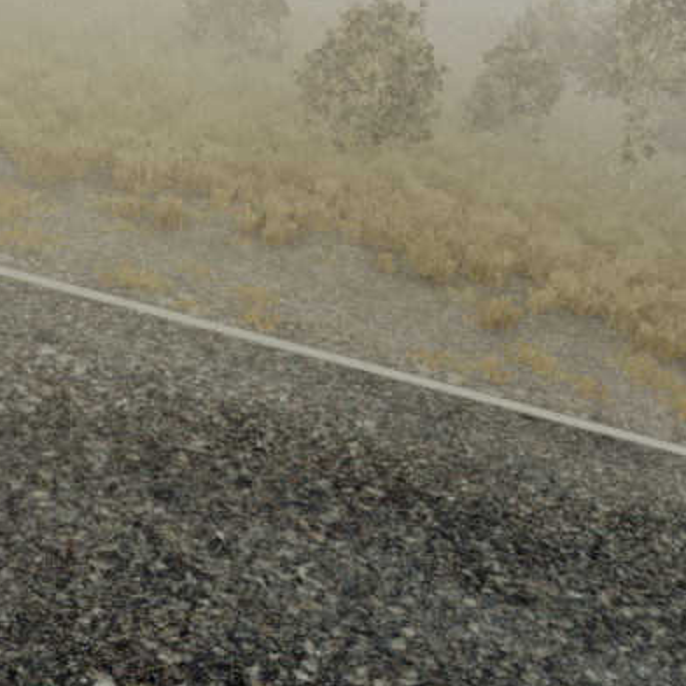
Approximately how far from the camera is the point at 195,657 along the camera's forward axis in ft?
10.3

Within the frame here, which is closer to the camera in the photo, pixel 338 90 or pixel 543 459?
pixel 543 459

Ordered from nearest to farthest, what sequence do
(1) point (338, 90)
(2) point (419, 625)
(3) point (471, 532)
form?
(2) point (419, 625), (3) point (471, 532), (1) point (338, 90)

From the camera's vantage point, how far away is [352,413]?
5.15 metres

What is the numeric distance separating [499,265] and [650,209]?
20.8ft

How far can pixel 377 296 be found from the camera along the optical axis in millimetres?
7379

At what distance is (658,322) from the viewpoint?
8720mm

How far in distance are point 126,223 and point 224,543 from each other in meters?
4.88

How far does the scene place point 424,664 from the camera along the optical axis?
344 centimetres

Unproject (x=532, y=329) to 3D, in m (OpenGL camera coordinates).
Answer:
(2.60, 0.19, -7.70)

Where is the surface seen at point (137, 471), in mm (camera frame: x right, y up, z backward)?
(-1475, -915, -4023)

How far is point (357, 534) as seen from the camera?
160 inches

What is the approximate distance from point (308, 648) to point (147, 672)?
90 centimetres

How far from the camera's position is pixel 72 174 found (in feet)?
25.9

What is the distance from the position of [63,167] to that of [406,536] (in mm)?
6623

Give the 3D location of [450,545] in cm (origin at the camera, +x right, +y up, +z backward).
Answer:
(80, -149, -420)

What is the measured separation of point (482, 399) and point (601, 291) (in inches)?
164

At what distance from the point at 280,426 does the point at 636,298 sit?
6434 millimetres

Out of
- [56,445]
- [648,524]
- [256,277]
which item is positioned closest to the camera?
[56,445]

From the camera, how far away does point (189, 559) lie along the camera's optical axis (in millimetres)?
3596

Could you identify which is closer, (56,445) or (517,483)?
(56,445)

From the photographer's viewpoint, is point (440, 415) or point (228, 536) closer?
point (228, 536)

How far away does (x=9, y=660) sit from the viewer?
2912mm
